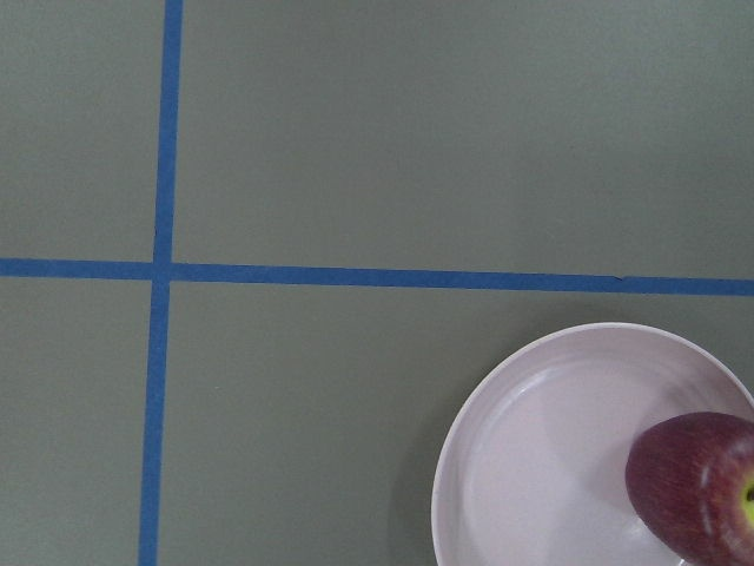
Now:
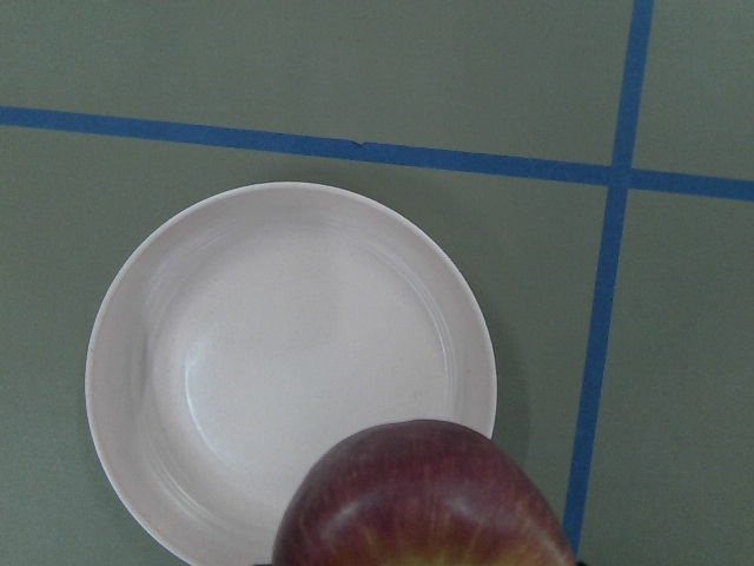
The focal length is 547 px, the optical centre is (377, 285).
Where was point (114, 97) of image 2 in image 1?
[403, 253]
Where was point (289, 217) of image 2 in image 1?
[584, 350]
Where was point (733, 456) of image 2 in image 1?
out of view
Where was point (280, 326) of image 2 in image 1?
[577, 446]
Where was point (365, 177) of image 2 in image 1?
[629, 306]
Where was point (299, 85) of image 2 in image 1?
[566, 232]
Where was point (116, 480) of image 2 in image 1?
out of view
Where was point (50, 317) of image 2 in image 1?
[352, 463]
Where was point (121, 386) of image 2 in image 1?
[447, 523]
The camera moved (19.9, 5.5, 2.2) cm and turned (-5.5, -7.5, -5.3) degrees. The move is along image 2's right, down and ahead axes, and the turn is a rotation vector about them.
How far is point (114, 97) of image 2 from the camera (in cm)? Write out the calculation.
Same point in image 1: (403, 253)
Lens distortion: small
Corrected for the turn = (403, 253) rotated by (5.5, 7.5, 5.3) degrees = (482, 205)
Shift in x = 482 - 114 = 368 px
Pixels from centre = 482 - 377 = 105 px
Depth = (focal length * move right - pixels from centre * move ahead) / shift = (547 * 19.9 - 105 * 2.2) / 368 = (10885.3 - 231) / 368 = 10654.3 / 368 = 29.0 cm
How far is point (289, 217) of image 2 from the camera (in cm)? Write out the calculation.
Same point in image 1: (584, 350)
Lens distortion: small
Corrected for the turn = (584, 350) rotated by (5.5, 7.5, 5.3) degrees = (663, 323)
Shift in x = 663 - 289 = 374 px
Pixels from centre = 663 - 377 = 286 px
Depth = (focal length * move right - pixels from centre * move ahead) / shift = (547 * 19.9 - 286 * 2.2) / 374 = (10885.3 - 629.2) / 374 = 10256.1 / 374 = 27.4 cm
